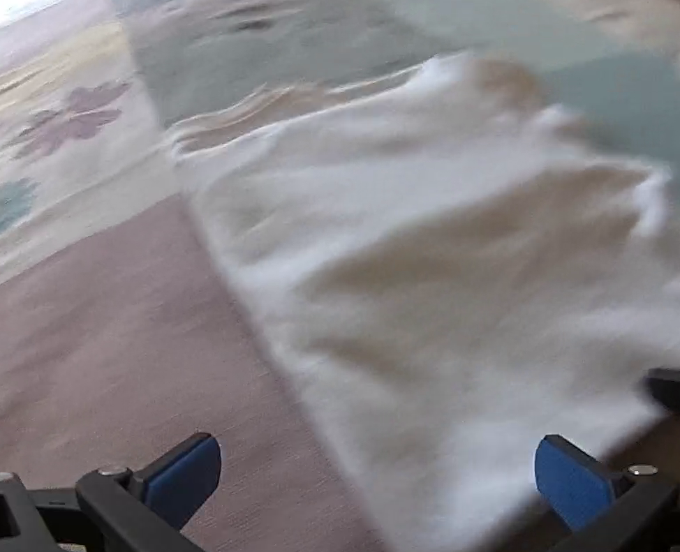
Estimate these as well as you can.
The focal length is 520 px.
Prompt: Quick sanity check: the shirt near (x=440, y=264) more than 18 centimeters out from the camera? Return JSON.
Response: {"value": true}

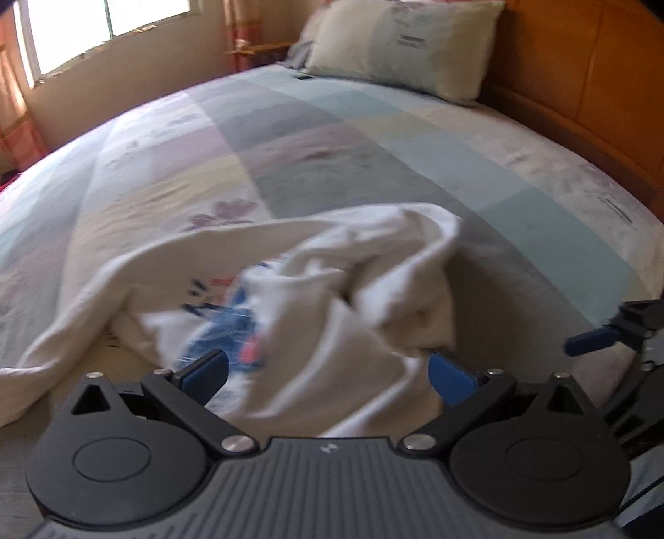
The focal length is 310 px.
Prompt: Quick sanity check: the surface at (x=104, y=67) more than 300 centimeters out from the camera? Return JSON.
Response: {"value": false}

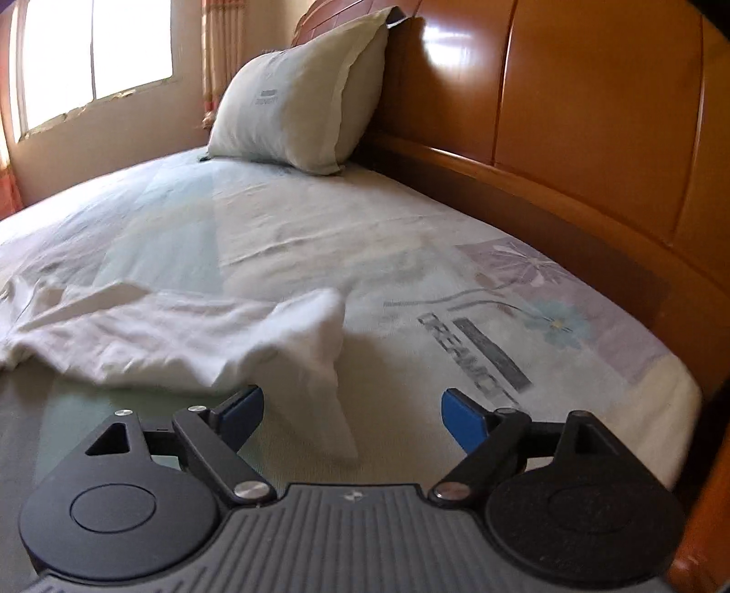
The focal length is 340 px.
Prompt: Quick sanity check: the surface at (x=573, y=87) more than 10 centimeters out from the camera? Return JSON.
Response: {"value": true}

